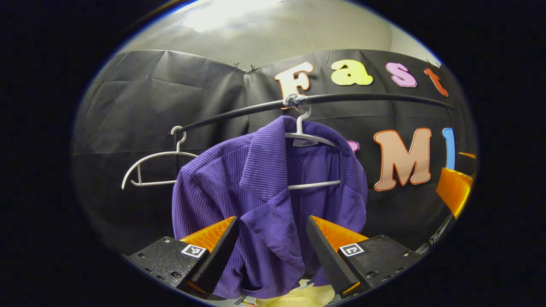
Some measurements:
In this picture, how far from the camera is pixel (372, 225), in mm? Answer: 450 millimeters
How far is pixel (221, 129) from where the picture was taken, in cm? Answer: 68.4 centimeters
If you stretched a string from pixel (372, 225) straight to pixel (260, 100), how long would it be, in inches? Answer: 41.2 inches
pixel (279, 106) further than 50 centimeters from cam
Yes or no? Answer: No
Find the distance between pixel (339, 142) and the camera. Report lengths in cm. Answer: 22.2 centimeters
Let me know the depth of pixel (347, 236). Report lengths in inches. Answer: 3.2 inches
